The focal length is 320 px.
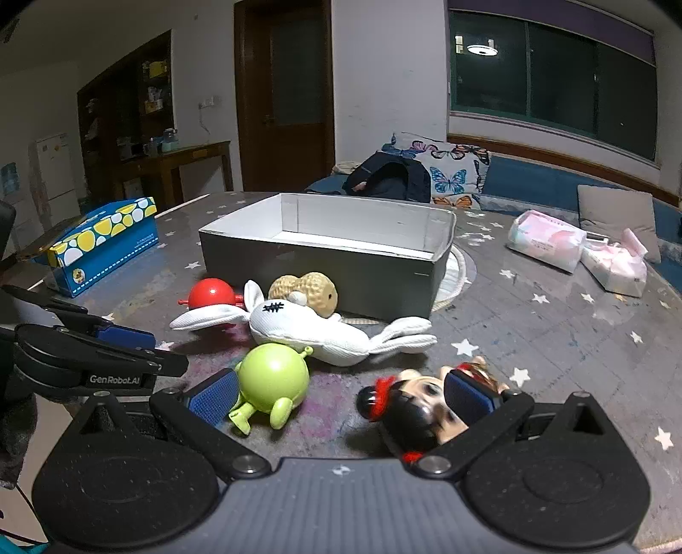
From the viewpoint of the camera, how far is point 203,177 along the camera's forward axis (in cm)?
260.5

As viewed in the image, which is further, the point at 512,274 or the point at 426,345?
the point at 512,274

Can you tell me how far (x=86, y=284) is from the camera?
0.383 meters

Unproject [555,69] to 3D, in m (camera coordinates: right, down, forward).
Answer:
(1.746, -1.838, 1.621)

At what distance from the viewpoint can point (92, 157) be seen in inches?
119.29

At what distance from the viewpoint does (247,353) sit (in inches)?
10.31

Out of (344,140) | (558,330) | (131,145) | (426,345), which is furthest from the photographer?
(131,145)

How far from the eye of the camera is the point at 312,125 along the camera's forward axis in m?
2.235

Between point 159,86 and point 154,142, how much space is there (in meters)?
0.960

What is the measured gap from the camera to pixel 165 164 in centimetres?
184.5

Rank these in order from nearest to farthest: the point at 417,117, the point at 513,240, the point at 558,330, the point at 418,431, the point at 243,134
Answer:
the point at 418,431 → the point at 558,330 → the point at 513,240 → the point at 417,117 → the point at 243,134

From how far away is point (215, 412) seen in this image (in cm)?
10.1

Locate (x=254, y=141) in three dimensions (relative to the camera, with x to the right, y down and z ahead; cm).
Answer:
(-72.7, -128.5, 235.2)

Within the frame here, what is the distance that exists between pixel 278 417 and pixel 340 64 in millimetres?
2299

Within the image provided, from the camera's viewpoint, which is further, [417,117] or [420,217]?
[417,117]

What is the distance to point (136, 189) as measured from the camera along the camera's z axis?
3494 millimetres

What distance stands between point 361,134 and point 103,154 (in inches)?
140.17

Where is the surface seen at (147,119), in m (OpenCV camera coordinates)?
(-2.109, -1.913, 2.574)

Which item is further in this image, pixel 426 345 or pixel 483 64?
pixel 483 64

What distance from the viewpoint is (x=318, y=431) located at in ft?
0.641

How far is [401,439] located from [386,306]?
0.144 metres

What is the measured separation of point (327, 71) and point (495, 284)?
2.126 meters

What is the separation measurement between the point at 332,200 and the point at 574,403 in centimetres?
42.4
